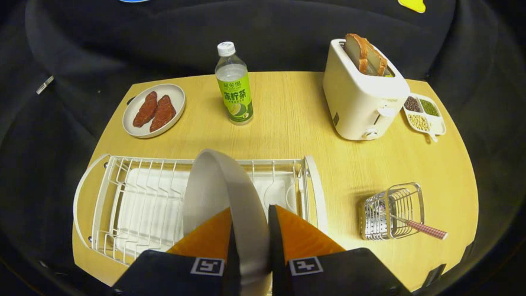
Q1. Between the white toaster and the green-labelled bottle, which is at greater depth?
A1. the green-labelled bottle

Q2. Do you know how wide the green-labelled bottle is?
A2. about 0.059 m

